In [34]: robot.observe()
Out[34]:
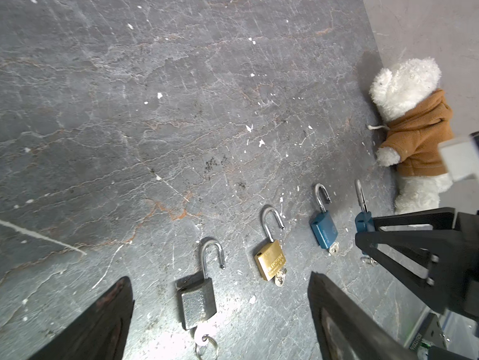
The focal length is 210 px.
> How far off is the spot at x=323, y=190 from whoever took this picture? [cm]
Approximately 32.6 centimetres
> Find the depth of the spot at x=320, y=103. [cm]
Approximately 36.5 centimetres
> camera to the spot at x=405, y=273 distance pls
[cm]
Approximately 21.9 centimetres
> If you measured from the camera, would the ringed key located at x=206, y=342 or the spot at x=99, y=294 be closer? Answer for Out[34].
The spot at x=99, y=294
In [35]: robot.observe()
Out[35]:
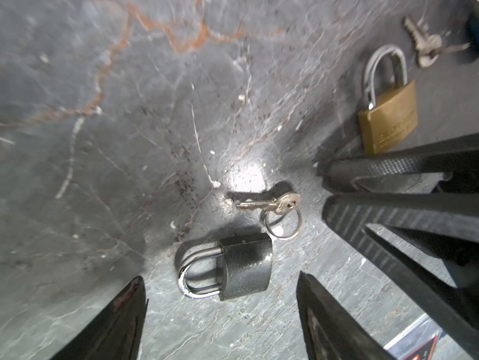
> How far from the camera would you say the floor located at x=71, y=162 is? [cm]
Approximately 7.7 centimetres
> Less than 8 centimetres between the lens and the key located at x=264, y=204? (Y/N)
N
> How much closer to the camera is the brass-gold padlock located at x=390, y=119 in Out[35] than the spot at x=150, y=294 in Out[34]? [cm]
4.8 centimetres
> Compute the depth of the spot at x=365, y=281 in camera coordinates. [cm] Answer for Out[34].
Approximately 35.2 centimetres
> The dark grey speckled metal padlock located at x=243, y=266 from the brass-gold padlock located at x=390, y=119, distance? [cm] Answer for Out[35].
Approximately 11.1 centimetres
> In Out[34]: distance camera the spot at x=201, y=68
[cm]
Approximately 23.4 centimetres
